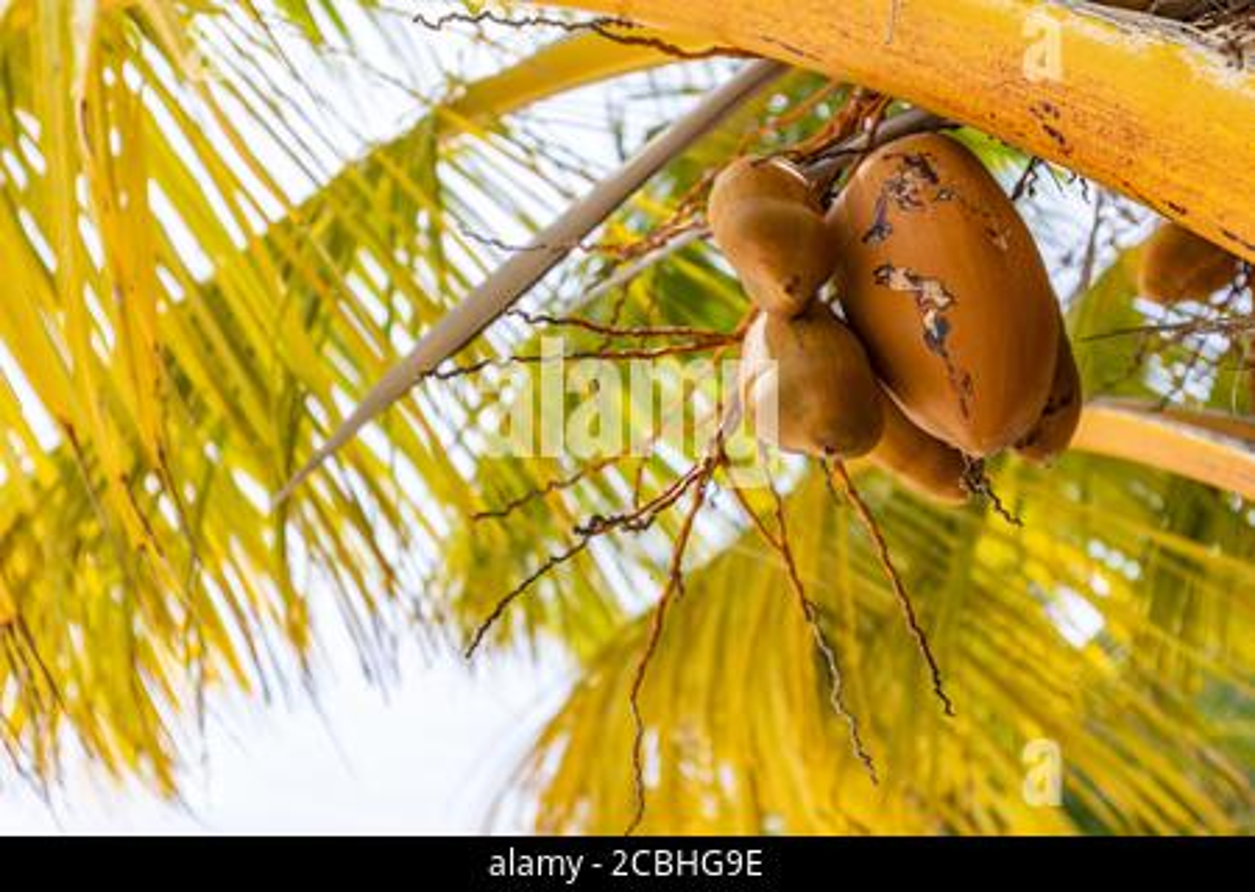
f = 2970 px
The surface at (4, 402) and the surface at (782, 324): which of them is farther from the lens?
(A) the surface at (782, 324) (B) the surface at (4, 402)
=> (B)
Depth reading at the coconut cluster at (896, 316)?
(A) 2.09 m (B) 1.06 m
=> (A)
How much distance lies between the ripe coconut at (946, 294) and the coconut cluster at (896, 316), point to point?
(A) 0.07 m (B) 0.02 m (C) 0.04 m
=> (C)
Estimate the real-world distance between the surface at (782, 324) and the surface at (4, 402).
(A) 0.17 m (B) 0.51 m (C) 0.29 m (D) 0.89 m
=> (D)
From where this photo was taken, how far away is the ripe coconut at (946, 294)?
(A) 2.09 m (B) 3.60 m
=> (A)
What's the camera depth reading for the surface at (944, 235)?
(A) 0.47 m (B) 0.77 m (C) 1.27 m (D) 2.10 m
=> (D)
